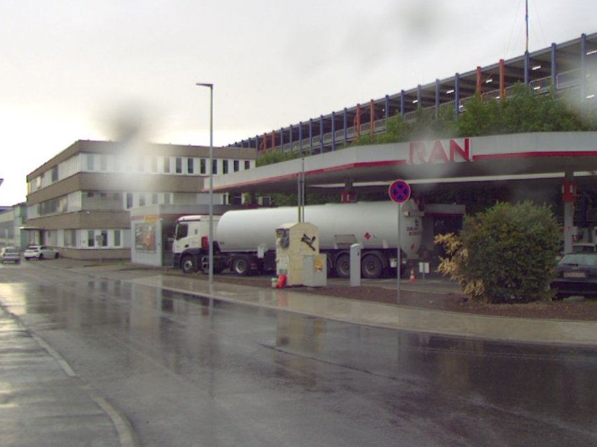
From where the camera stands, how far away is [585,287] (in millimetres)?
18338

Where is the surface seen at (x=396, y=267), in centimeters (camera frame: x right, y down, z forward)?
(453, 194, 3205)

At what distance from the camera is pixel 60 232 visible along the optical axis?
76954mm

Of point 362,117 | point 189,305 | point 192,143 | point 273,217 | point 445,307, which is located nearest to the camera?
point 445,307

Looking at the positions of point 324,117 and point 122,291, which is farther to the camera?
point 324,117

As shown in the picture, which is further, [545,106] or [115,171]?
[115,171]

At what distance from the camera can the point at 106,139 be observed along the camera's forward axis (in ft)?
220

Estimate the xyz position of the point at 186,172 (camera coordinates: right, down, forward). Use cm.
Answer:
(-1127, -499, 7087)

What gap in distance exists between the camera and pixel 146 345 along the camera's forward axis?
11.2 meters

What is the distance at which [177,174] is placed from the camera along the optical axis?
7032 centimetres

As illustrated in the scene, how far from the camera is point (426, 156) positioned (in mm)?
27745

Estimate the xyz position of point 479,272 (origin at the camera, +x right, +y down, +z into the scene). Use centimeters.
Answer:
(443, 114, 1699)

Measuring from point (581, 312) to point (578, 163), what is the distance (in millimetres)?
15271

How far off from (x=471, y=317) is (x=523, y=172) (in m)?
23.1

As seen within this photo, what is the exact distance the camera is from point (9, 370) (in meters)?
8.54

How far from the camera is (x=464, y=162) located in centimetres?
2889

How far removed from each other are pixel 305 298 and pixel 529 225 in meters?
6.56

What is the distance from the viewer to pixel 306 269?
76.2 ft

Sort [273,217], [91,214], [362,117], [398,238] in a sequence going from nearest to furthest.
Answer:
1. [398,238]
2. [273,217]
3. [91,214]
4. [362,117]

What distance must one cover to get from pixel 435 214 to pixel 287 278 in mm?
25093

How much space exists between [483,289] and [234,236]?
19344mm

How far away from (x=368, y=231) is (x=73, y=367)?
22.0 metres
